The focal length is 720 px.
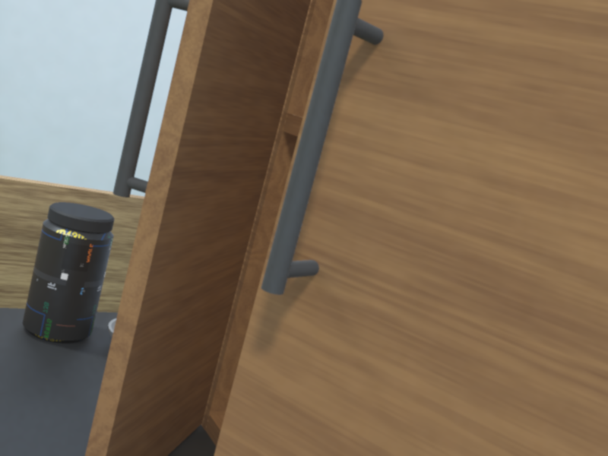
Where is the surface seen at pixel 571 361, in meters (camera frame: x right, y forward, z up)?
(0.109, 0.292, -0.054)

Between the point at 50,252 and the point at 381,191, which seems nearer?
the point at 381,191

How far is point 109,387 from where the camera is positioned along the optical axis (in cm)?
45.1

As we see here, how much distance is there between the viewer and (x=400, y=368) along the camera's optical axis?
33.4 centimetres

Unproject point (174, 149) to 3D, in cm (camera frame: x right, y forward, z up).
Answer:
(-7.6, 42.3, 4.6)

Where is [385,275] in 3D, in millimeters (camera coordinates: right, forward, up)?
(38, 339, -22)

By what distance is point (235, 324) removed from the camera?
626mm

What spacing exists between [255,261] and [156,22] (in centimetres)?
23.9

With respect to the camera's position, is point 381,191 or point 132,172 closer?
point 381,191

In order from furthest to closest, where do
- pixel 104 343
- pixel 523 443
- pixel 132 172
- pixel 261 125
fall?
pixel 104 343 > pixel 261 125 > pixel 132 172 > pixel 523 443

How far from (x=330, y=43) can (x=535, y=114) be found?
3.64 inches

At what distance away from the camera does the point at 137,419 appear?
49.1cm

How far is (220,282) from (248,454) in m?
0.209

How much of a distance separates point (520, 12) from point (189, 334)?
0.342 m

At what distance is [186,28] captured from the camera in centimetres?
41.4

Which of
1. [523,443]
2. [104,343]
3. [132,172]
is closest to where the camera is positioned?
[523,443]

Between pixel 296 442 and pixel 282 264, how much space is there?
0.100m

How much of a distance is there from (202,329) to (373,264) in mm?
260

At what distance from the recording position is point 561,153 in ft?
0.966

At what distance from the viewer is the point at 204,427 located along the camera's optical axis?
64.3 centimetres

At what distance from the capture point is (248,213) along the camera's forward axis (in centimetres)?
59.4

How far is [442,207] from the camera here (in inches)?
12.71

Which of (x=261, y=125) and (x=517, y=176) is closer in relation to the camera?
(x=517, y=176)
